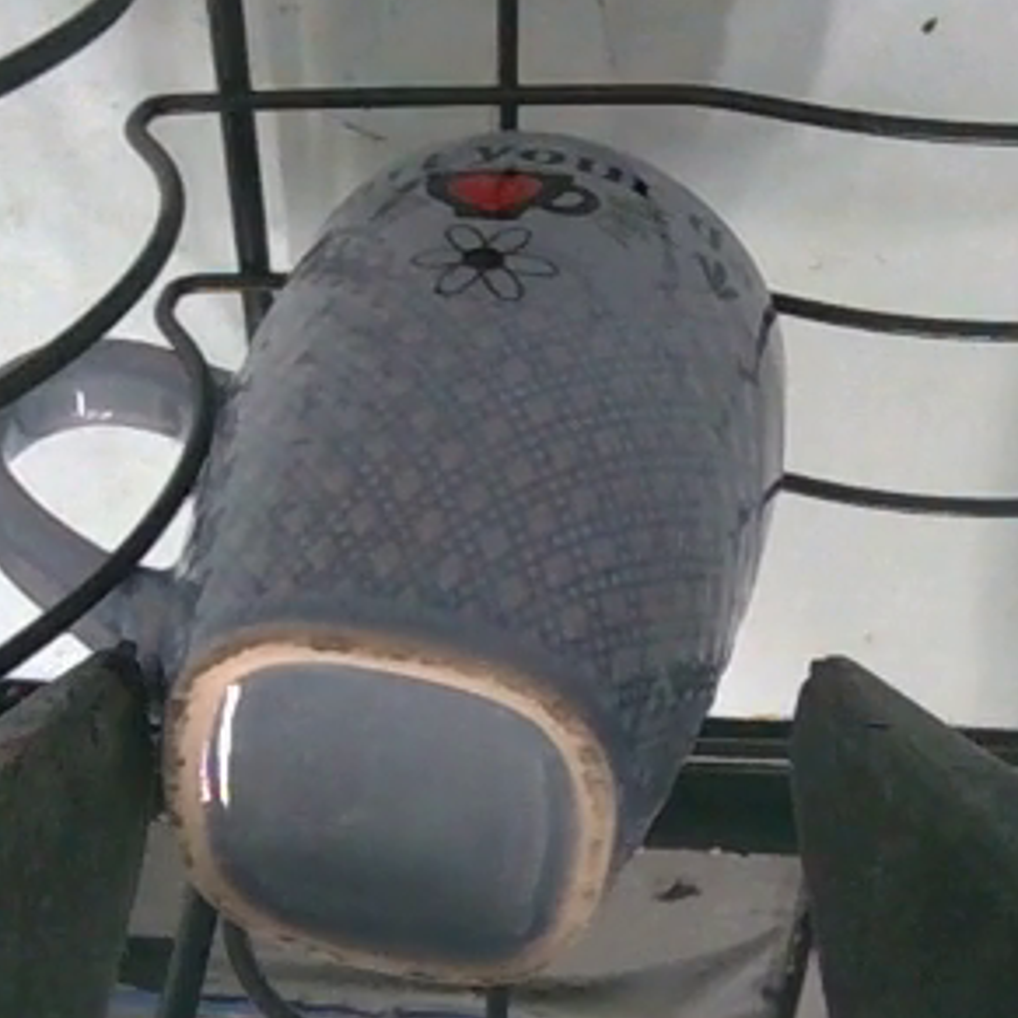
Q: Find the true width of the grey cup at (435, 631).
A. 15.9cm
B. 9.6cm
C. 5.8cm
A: C. 5.8cm
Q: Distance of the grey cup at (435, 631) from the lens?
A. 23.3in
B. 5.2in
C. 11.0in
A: B. 5.2in
